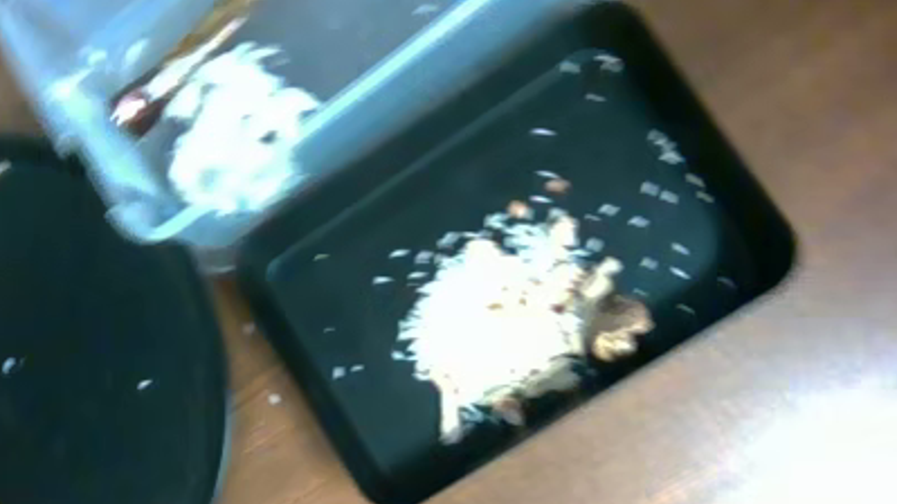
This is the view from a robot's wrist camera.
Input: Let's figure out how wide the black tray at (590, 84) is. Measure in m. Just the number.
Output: 0.194
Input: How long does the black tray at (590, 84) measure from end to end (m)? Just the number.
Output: 0.278
